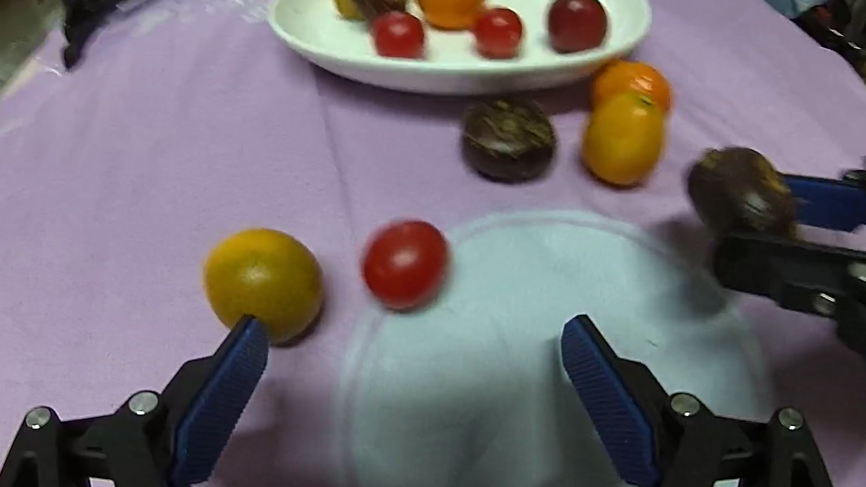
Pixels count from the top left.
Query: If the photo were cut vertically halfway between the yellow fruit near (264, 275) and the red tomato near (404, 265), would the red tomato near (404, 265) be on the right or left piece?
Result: Right
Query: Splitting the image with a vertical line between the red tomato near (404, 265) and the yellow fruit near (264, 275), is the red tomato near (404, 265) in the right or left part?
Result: Right
